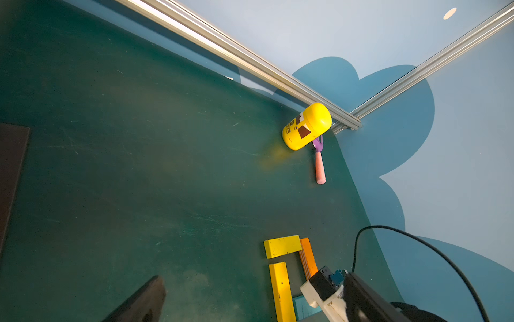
How wide does the yellow can measure in cm? Reply in plain English.
Answer: Close to 6.5 cm.
Tell me the distance from the viewpoint to the yellow can. Measure in cm. Reply in plain English.
Answer: It's about 41.7 cm away.
Camera distance of the orange bar at (306, 253) in cm? Reply in plain English.
Answer: Somewhere near 36.0 cm.
If you measured straight from the orange bar at (306, 253) to the yellow can at (311, 123) with a ruler, what would you get in cm? Reply in plain English.
Answer: 26.4 cm or so.
